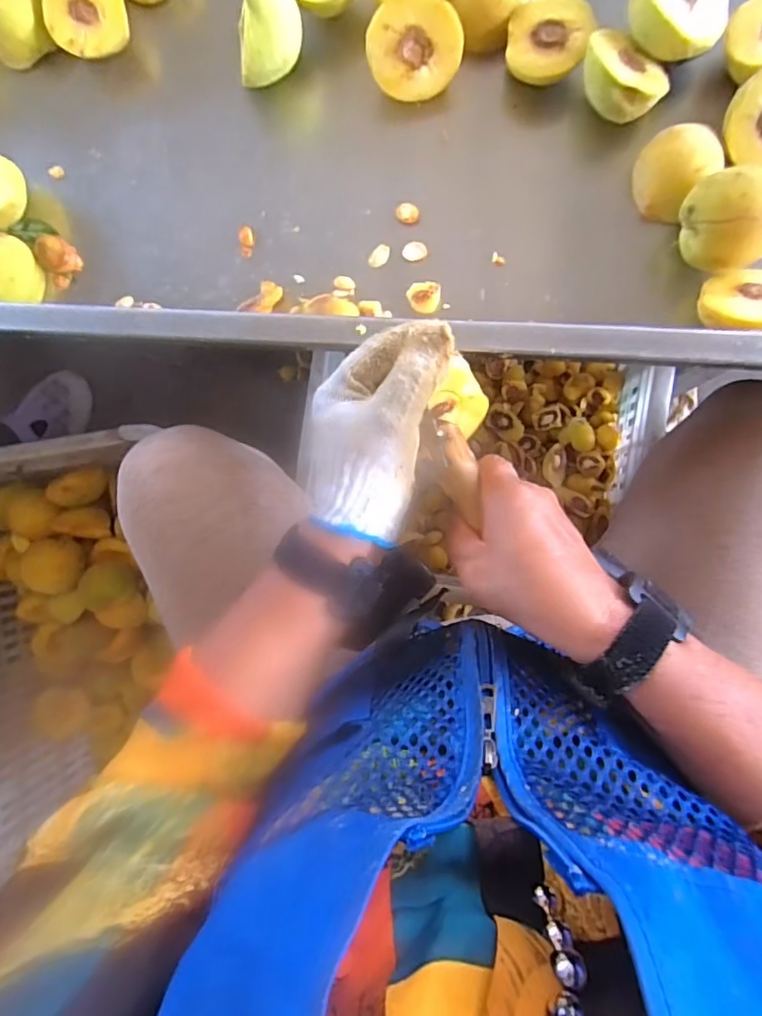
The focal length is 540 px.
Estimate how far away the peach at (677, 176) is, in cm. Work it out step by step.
Opposite edges: (709, 127), (638, 211)
Actual size ≈ 8.0 cm
Size in the image = sqrt((709 - 638)^2 + (211 - 127)^2) = 110 px
Depth = focal length * actual size / size in the image = 540 * 8.0 / 110 = 39.3 cm
